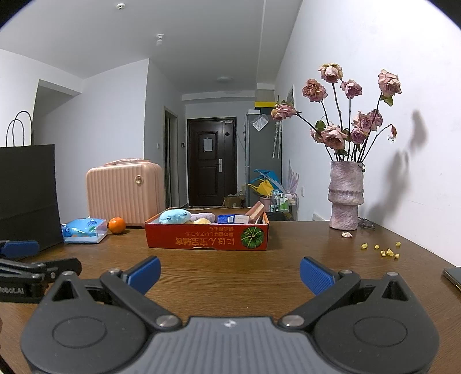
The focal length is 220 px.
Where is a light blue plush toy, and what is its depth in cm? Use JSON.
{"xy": [173, 216], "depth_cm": 56.7}
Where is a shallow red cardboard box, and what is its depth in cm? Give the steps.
Position in the image: (181, 236)
Edge pixels: (145, 231), (268, 231)
Apparent span = 268 − 145 = 123 px
Real span ≈ 32.3 cm
Depth = focal length × real span / apparent span = 220 × 32.3 / 123 = 57.8 cm
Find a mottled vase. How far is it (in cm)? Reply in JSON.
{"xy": [346, 177], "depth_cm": 63.4}
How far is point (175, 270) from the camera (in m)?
0.431
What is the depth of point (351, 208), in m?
0.658
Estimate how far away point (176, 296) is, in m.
0.334
